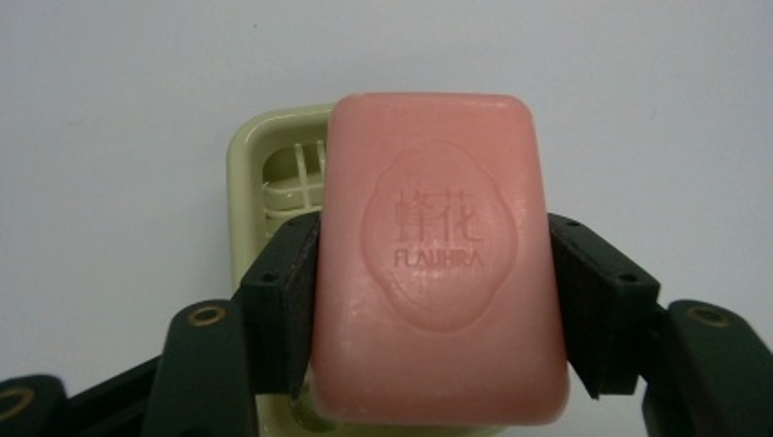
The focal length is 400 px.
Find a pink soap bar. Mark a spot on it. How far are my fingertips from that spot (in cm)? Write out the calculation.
Where the fingertips would meet: pixel (420, 244), depth ≈ 11.4 cm
Pink soap bar: pixel (438, 352), depth ≈ 7.6 cm
Ahead = object depth - fingertip depth = 7.6 - 11.4 = -3.8 cm
Right of the fingertips ≈ 0.0 cm
Down from the fingertips ≈ 1.8 cm
Straight-line distance = √(ahead² + right² + down²) = √((-3.8)² + 0.0² + 1.8²) = 4.2 cm
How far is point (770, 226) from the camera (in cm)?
17.7
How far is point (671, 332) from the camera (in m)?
0.063
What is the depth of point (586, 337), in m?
0.076
